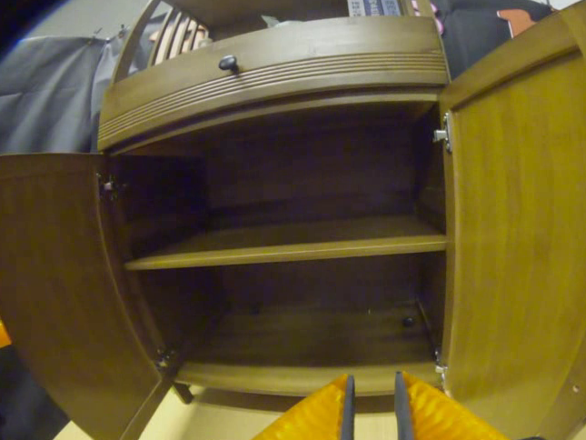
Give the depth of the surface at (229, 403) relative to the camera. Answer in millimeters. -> 527 mm
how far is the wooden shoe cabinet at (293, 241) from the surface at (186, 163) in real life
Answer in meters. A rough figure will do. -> 0.37 m
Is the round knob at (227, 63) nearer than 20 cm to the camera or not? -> nope
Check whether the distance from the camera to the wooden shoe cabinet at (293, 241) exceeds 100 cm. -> nope
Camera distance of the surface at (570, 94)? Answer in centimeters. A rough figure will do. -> 9 cm
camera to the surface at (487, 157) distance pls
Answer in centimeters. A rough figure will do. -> 22 cm
